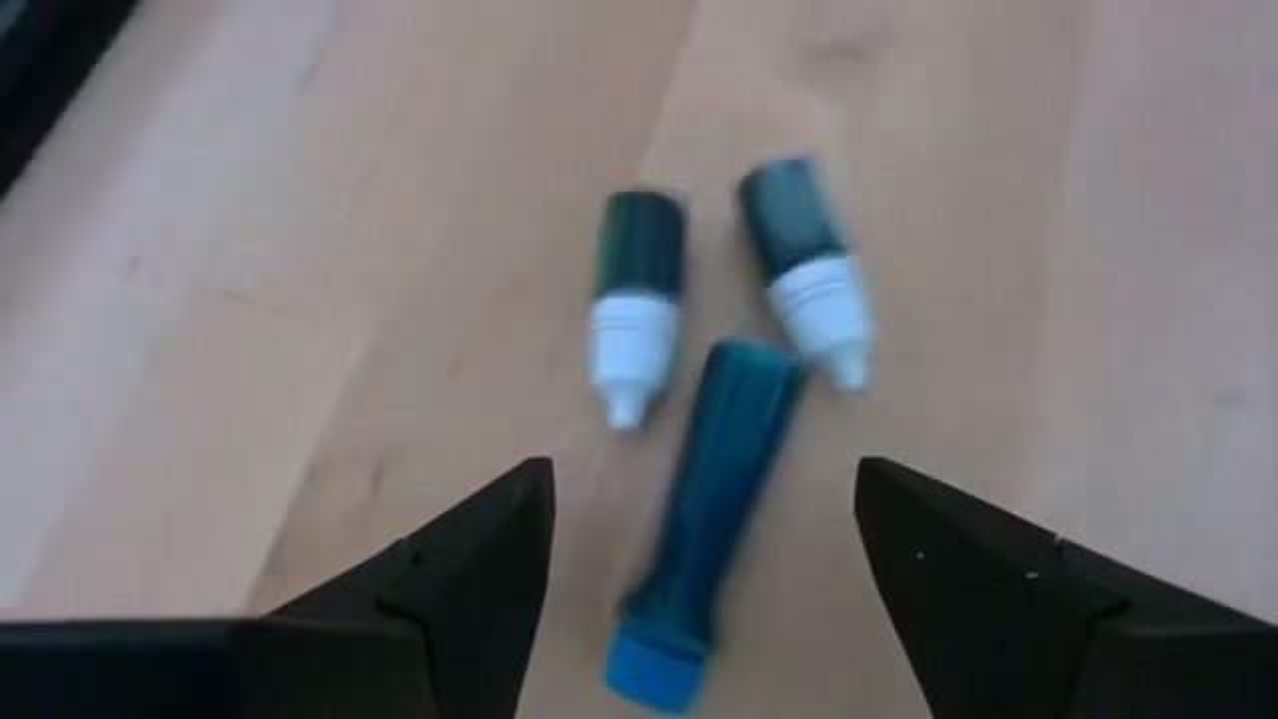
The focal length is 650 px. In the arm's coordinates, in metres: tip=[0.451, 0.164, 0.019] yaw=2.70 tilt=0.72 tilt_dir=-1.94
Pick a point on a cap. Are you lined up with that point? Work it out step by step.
Cap: at (645, 220)
Going straight down, the gripper lands at: (703, 487)
Gap right in the image ~ -0.010 m
Gap up in the image ~ 0.054 m
Image right, in the arm's axes = (cos(yaw), sin(yaw)) = (cos(2.70), sin(2.70)) = (-0.904, 0.427)
Image up, in the arm's axes = (-sin(yaw), cos(yaw)) = (-0.427, -0.904)
Move = gap right * image right + gap up * image up = -0.010 * (-0.904, 0.427) + 0.054 * (-0.427, -0.904) = (-0.014, -0.053) m
Target = tip + move = (0.451, 0.164) + (-0.014, -0.053) = (0.437, 0.111) m
Distance to move = sqrt((-0.014)**2 + (-0.053)**2) = 0.055 m
Lined up (within 0.02 m)? 0.055 >= 0.02, so no
